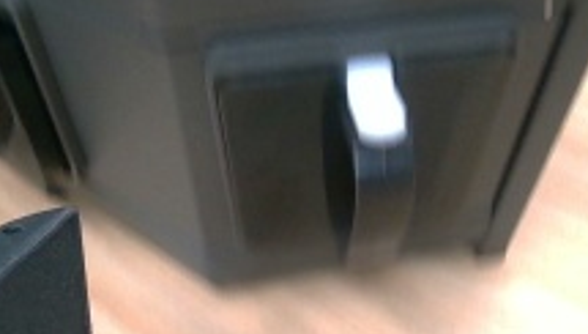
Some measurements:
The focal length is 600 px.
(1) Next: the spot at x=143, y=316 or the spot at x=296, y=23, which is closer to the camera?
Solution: The spot at x=296, y=23.
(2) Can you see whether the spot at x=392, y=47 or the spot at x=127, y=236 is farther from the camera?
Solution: The spot at x=127, y=236.
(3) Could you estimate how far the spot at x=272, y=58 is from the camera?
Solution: About 155 mm.
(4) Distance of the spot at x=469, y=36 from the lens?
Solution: About 163 mm.
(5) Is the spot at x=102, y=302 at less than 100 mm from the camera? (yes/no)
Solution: No.
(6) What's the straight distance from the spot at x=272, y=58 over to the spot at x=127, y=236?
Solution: About 125 mm.
